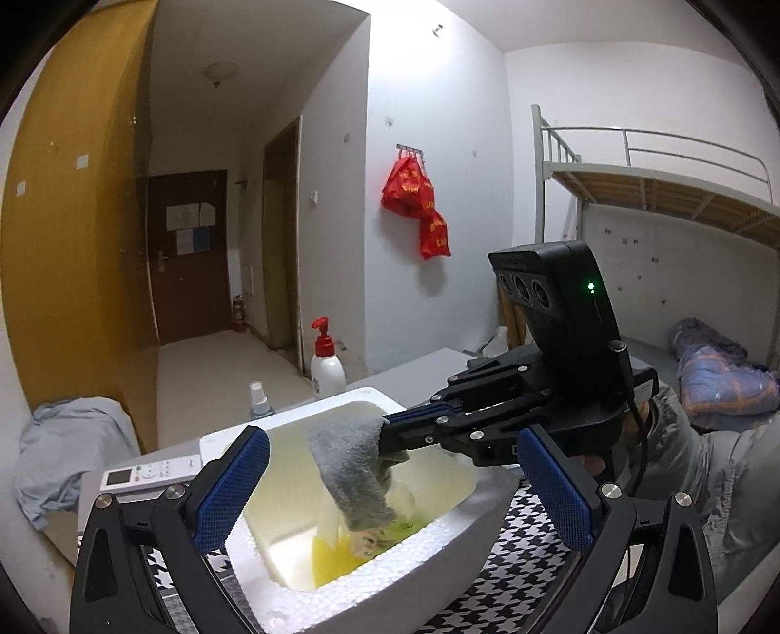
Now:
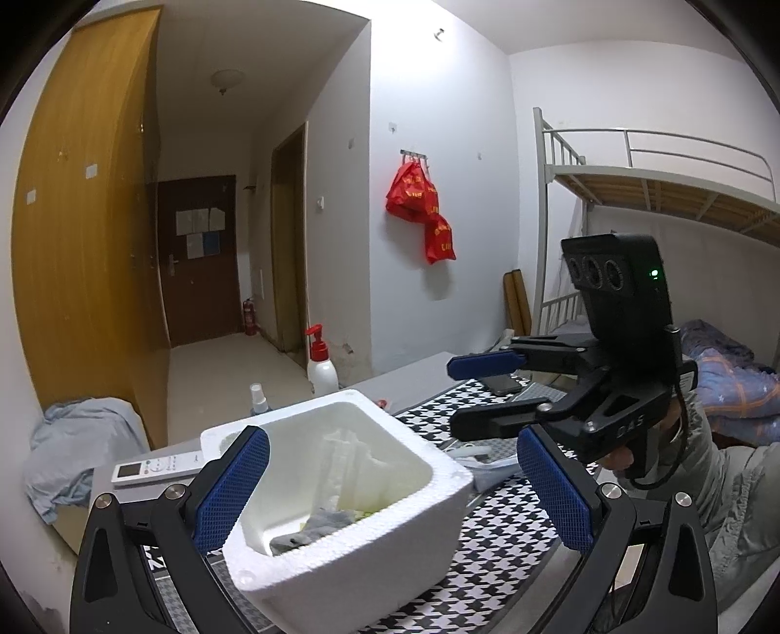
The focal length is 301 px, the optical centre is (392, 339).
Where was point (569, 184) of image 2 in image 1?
[565, 182]
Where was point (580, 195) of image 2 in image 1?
[576, 193]
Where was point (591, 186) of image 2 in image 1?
[587, 184]
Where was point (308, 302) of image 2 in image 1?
[300, 298]
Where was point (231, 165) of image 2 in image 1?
[222, 159]
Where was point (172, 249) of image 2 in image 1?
[162, 245]
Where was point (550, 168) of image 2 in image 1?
[547, 165]
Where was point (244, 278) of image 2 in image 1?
[234, 274]
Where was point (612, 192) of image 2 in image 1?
[607, 191]
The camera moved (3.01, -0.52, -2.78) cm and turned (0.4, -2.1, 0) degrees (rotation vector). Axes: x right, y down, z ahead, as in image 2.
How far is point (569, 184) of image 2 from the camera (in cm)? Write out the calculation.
Match in image 1: (565, 182)
Lens distortion: too large to triangulate
Estimated depth: about 143.7 cm
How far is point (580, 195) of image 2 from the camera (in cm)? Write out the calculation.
Match in image 1: (576, 193)
Lens distortion: too large to triangulate
Estimated depth: about 164.8 cm
